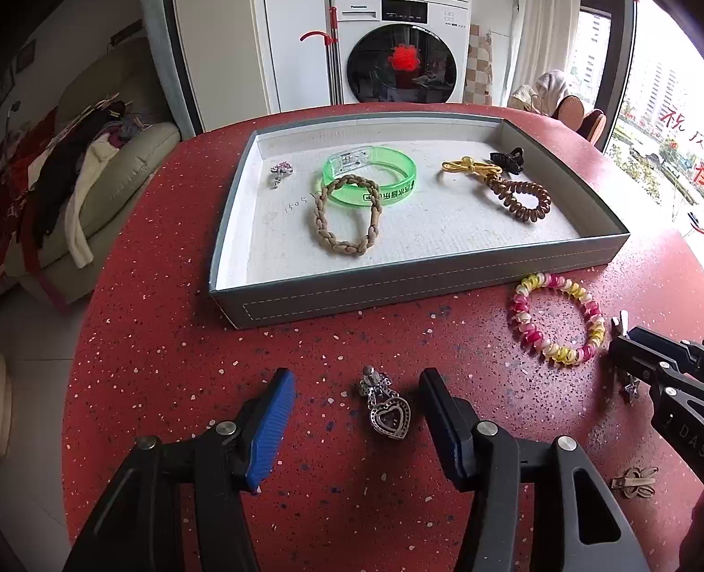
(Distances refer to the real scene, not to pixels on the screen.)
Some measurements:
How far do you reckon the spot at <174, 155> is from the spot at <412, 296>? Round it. 41 cm
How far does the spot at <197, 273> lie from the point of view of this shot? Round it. 18 cm
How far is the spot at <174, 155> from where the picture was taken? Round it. 33 cm
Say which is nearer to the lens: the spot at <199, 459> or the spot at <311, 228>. the spot at <199, 459>
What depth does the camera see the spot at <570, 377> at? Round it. 11 cm
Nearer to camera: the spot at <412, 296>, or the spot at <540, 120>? the spot at <412, 296>
